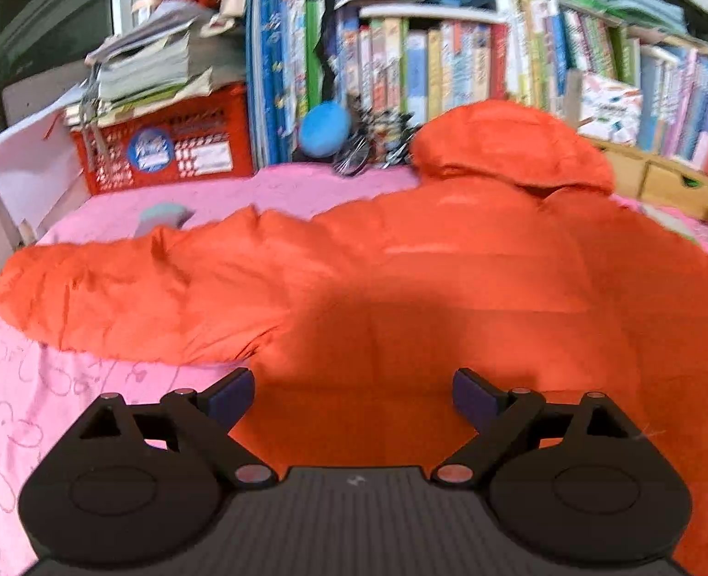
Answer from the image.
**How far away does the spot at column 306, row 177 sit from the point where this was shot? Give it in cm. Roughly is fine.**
I'd say 45 cm.

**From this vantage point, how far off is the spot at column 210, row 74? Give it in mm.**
Around 320 mm.

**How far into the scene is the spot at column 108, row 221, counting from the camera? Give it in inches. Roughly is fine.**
It's roughly 16 in from the lens.

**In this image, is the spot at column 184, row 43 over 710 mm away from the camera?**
No.

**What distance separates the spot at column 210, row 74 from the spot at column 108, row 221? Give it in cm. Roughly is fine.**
~25 cm

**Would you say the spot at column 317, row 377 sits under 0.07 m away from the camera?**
No.

